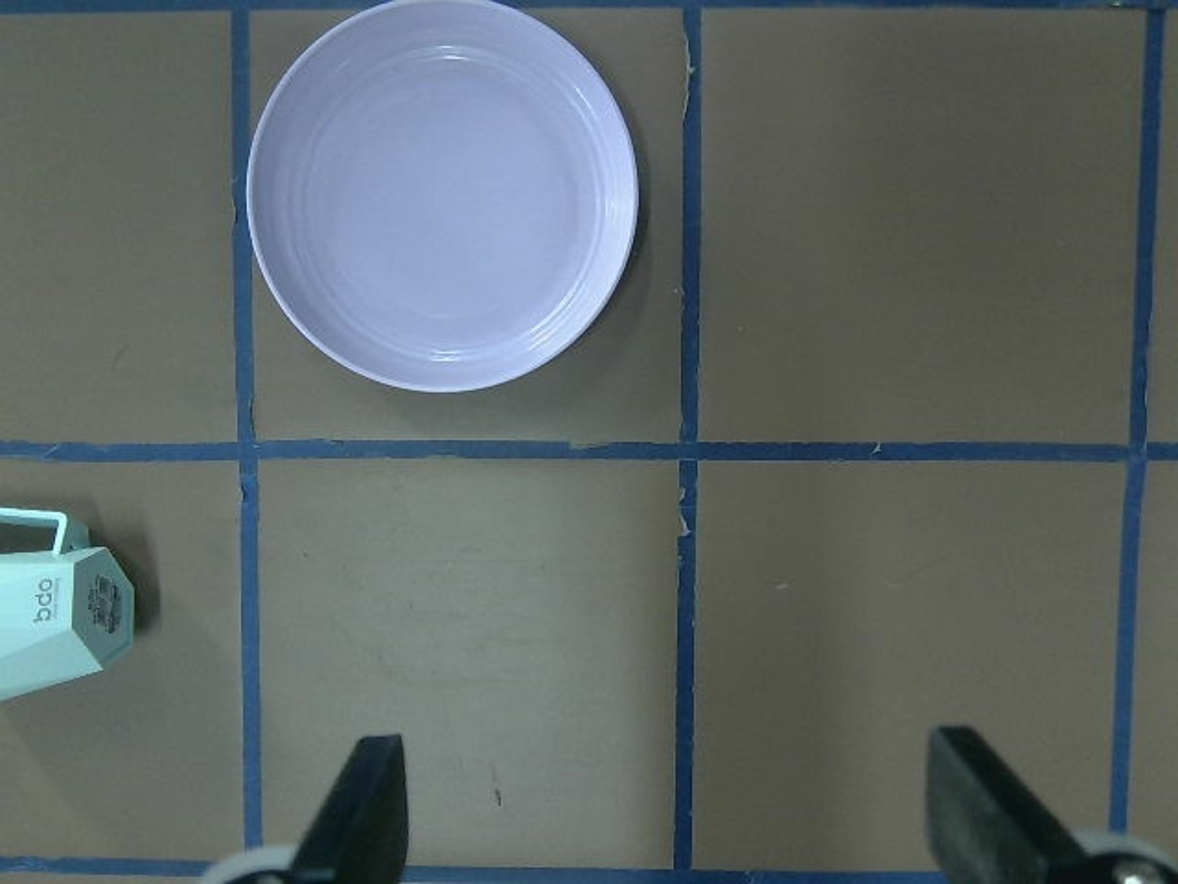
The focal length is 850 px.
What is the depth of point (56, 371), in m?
0.473
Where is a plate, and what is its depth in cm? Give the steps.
Position in the image: (444, 179)
Edges: (247, 196), (635, 196)
Size in pixels = 635 - 247 = 388 px
Real size: about 20.1 cm
Distance from the camera = focal length * real size / size in pixels = 850 * 20.1 / 388 = 44.0 cm
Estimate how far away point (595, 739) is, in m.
0.478
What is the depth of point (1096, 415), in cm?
46.2
